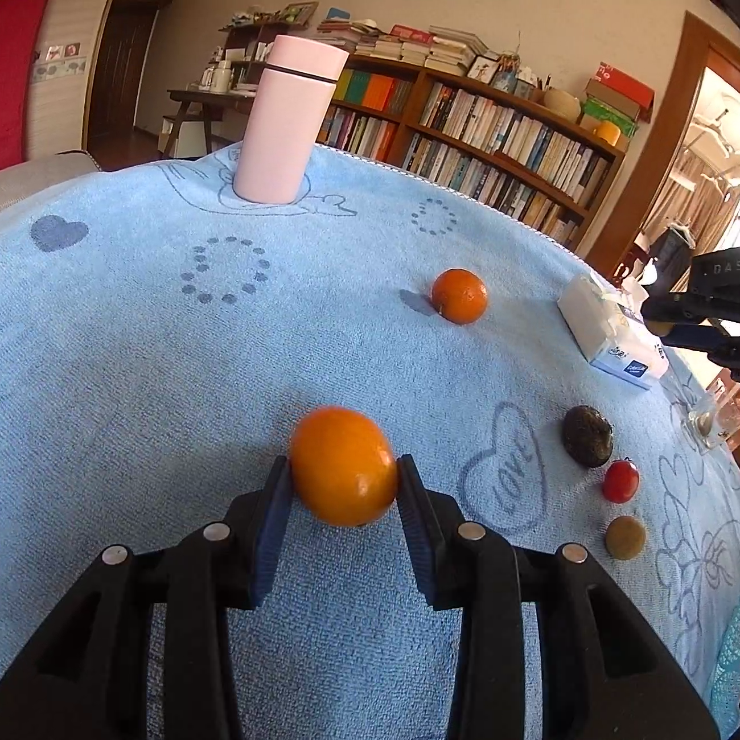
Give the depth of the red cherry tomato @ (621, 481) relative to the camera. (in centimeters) 15.5 cm
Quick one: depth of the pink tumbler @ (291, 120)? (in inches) 9.0 in
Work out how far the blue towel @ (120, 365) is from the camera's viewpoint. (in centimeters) 12.1 cm
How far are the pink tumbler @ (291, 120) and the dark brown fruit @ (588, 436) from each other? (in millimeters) 314 mm
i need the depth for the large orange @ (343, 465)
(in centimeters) 10.4 cm
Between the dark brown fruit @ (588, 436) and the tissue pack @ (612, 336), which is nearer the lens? the dark brown fruit
